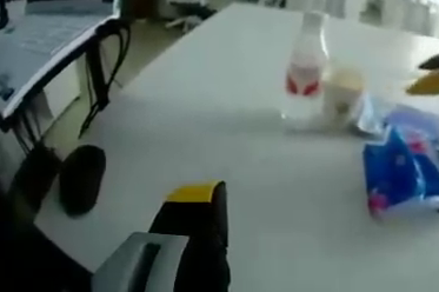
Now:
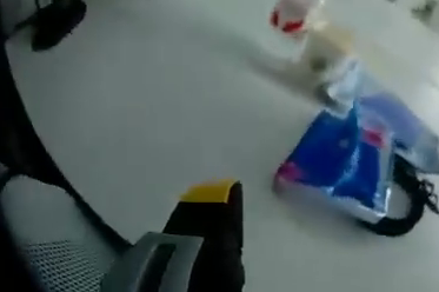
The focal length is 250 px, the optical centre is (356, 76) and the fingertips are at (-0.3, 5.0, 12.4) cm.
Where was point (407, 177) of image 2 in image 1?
out of view
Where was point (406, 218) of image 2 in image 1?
out of view
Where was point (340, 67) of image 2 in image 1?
[358, 102]
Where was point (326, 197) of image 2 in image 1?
[417, 204]
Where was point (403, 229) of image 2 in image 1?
out of view
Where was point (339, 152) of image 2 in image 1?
[403, 168]
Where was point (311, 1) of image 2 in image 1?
[318, 59]
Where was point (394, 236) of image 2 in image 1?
out of view
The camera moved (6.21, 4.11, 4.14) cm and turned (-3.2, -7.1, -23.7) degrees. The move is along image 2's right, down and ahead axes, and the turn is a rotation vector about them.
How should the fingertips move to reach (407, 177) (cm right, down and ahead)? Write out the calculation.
In image 1: out of view, so can't triangulate
Depth ≈ 30.9 cm
Right of the camera ≈ 6.9 cm
Down from the camera ≈ 13.4 cm
From the fingertips = (right, down, depth) − fingertips = (6.9, 13.4, 30.9) − (-0.3, 5.0, 12.4) = (7.2, 8.4, 18.5) cm
If I closed now, would that point be between the fingertips? no
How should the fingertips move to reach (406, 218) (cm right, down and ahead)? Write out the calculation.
In image 1: out of view, so can't triangulate
Depth ≈ 25.6 cm
Right of the camera ≈ 5.9 cm
Down from the camera ≈ 16.7 cm
From the fingertips = (right, down, depth) − fingertips = (5.9, 16.7, 25.6) − (-0.3, 5.0, 12.4) = (6.2, 11.7, 13.2) cm
If I closed now, would that point be between the fingertips? no
